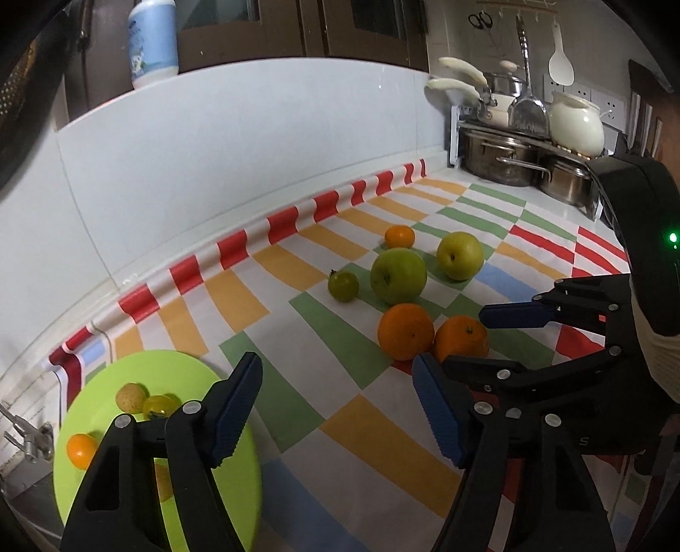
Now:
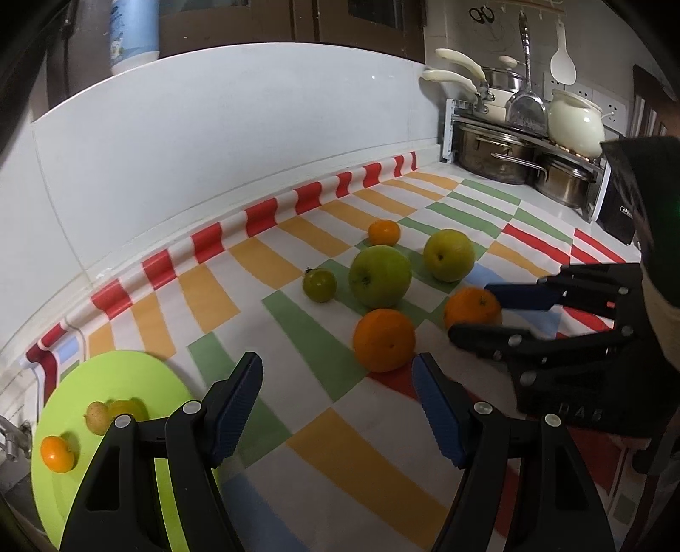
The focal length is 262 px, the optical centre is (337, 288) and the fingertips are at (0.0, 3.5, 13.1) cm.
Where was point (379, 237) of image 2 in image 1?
[395, 241]
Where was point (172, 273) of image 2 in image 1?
[199, 278]
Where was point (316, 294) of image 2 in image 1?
[340, 294]
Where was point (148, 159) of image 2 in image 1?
[173, 170]
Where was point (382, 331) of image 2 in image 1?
[404, 323]
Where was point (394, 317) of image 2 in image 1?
[414, 310]
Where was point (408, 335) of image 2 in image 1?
[427, 327]
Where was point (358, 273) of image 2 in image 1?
[378, 273]
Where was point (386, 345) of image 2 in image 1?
[408, 335]
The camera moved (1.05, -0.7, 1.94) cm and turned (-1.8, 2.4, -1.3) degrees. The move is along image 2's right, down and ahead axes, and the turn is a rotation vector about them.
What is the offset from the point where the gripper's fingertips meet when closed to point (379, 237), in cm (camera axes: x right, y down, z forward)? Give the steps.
In image 1: (395, 241)
Lens distortion: small
Corrected for the turn = (395, 241) rotated by (1.8, -2.4, 1.3) degrees = (385, 234)
Shift in x = 385 - 379 = 6 px, too small to triangulate
Depth by eye ≈ 26.4 cm
Right of the camera ≈ 4.4 cm
Down from the camera ≈ -5.3 cm
From the fingertips = (right, down, depth) - fingertips = (4.4, -5.3, 26.4) - (0.0, 3.5, 13.1) = (4.4, -8.8, 13.3) cm
Between the fingers? no
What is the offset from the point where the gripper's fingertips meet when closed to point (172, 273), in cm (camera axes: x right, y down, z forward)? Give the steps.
In image 1: (199, 278)
Lens distortion: too large to triangulate
Depth by eye ≈ 25.6 cm
Right of the camera ≈ -18.8 cm
Down from the camera ≈ -1.8 cm
From the fingertips = (right, down, depth) - fingertips = (-18.8, -1.8, 25.6) - (0.0, 3.5, 13.1) = (-18.8, -5.3, 12.5) cm
Between the fingers? no
